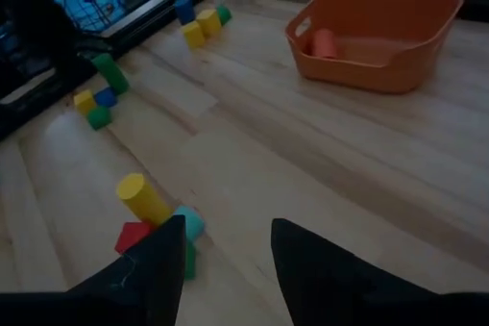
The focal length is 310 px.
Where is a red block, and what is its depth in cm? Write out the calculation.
Position in the image: (136, 230)
Opposite edges: (116, 244), (145, 222)
Size in pixels = sqrt((145 - 116)^2 + (244 - 222)^2) = 36 px
True size ≈ 3.4 cm
Depth = focal length * true size / size in pixels = 310 * 3.4 / 36 = 29.3 cm
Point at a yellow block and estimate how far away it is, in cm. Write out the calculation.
Position in the image: (136, 192)
Opposite edges: (132, 211), (154, 190)
Size in pixels = sqrt((154 - 132)^2 + (211 - 190)^2) = 30 px
True size ≈ 2.8 cm
Depth = focal length * true size / size in pixels = 310 * 2.8 / 30 = 28.9 cm
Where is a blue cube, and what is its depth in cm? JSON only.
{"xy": [105, 96], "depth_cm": 51.5}
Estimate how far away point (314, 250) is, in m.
0.077
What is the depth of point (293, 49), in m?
0.367
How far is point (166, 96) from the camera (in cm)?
47.9
